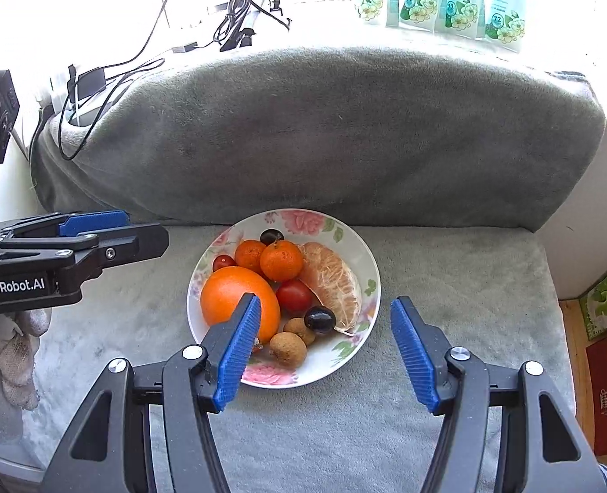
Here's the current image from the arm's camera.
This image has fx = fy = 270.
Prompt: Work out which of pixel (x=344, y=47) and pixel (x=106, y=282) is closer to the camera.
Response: Pixel (x=344, y=47), I think.

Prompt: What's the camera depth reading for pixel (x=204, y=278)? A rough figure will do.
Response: 26 centimetres.

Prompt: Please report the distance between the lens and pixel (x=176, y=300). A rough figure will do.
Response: The depth is 28 centimetres.

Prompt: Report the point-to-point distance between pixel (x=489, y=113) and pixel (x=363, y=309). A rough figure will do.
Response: The distance is about 19 centimetres.

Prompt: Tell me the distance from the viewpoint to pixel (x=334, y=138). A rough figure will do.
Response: Roughly 21 centimetres.

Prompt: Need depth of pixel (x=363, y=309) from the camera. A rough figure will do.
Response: 22 centimetres.

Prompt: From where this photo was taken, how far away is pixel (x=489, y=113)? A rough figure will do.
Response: Estimated at 16 centimetres.

